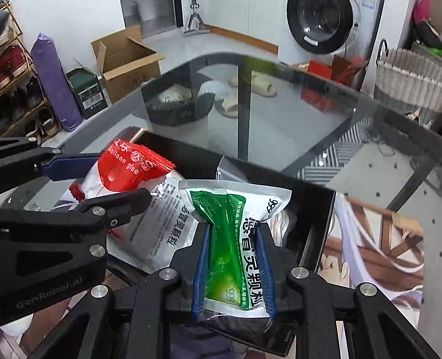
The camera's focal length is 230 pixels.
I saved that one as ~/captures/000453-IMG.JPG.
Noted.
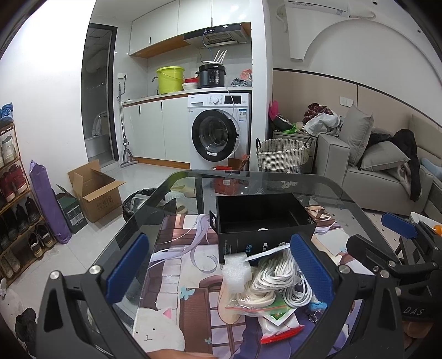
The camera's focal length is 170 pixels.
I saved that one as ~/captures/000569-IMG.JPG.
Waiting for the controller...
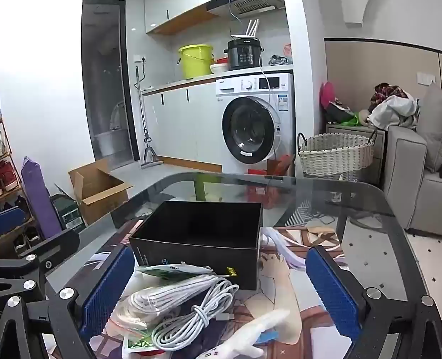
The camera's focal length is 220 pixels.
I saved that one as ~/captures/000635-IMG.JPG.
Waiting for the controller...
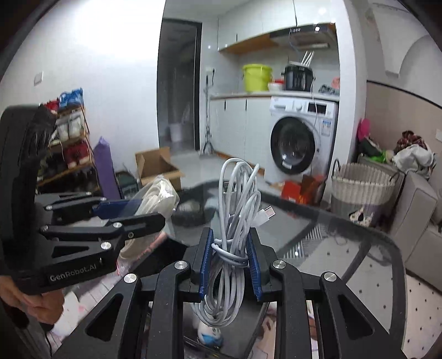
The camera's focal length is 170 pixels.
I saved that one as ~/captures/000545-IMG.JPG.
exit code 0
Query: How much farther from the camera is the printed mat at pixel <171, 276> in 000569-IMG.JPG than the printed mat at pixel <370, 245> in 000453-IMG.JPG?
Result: 59 millimetres
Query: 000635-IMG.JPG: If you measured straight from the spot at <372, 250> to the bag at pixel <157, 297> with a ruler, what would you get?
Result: 362 millimetres
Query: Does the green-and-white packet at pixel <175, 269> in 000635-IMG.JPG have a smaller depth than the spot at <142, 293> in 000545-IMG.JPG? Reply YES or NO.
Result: NO
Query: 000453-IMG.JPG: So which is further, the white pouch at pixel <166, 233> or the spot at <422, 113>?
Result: the spot at <422, 113>
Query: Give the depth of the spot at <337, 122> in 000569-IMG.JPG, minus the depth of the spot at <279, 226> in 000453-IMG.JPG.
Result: 1166 millimetres
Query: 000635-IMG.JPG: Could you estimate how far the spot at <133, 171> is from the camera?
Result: 2376 millimetres
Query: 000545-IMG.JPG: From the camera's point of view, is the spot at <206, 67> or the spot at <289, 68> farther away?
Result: the spot at <206, 67>
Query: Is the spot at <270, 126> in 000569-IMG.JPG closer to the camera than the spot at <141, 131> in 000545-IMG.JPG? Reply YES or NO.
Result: NO
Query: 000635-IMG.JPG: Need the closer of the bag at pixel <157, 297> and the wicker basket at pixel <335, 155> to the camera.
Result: the bag
